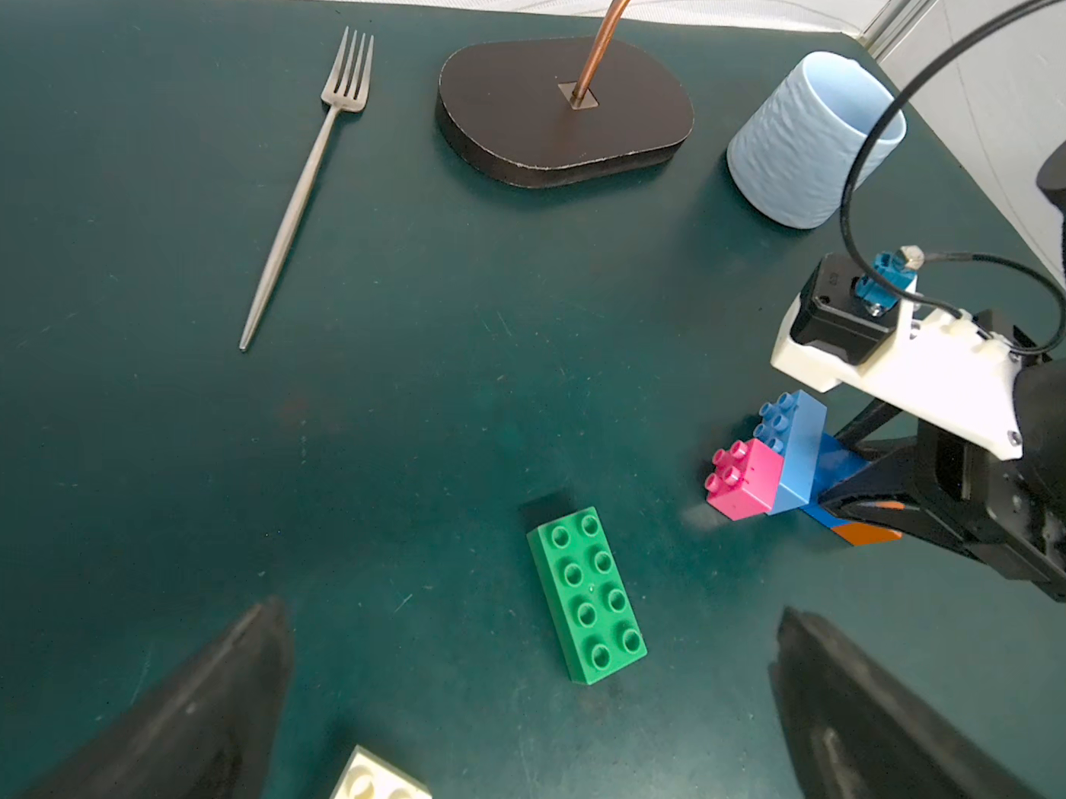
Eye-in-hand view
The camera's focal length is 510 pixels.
> If a robot used the blue block at x=792, y=419's position as its estimate of where the green brick at x=588, y=600 is, which way would that estimate be off in the image, right or left?
Right.
> If the image were displayed upside down on a monitor, which of the blue block at x=792, y=419 or the green brick at x=588, y=600 would a viewer see further up the screen?
The green brick.
> Which way, rightward or leftward in the camera's view, must the blue block at x=792, y=419 be slid to knock into the green brick at x=588, y=600?
Leftward.
